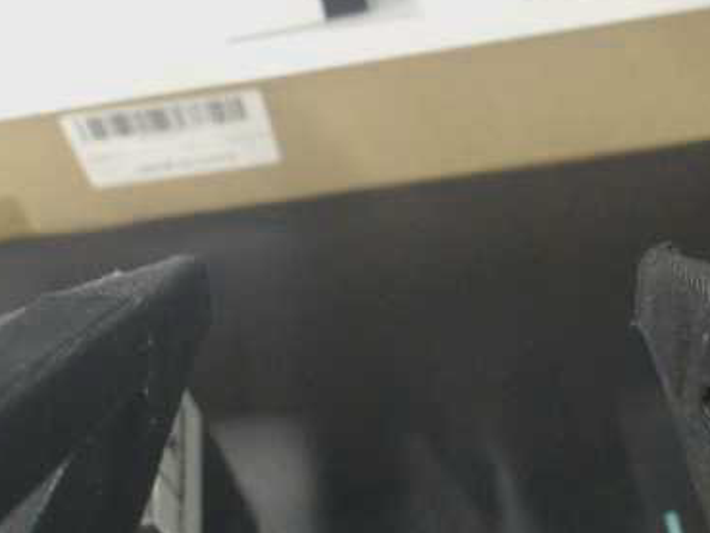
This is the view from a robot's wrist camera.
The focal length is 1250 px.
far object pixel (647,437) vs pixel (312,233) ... pixel (312,233)
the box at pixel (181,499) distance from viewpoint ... 38 centimeters
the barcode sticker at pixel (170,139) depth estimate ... 43 centimeters
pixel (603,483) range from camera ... 39 centimeters
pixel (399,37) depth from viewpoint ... 37 centimeters
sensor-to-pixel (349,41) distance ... 37 centimeters
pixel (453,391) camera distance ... 41 centimeters
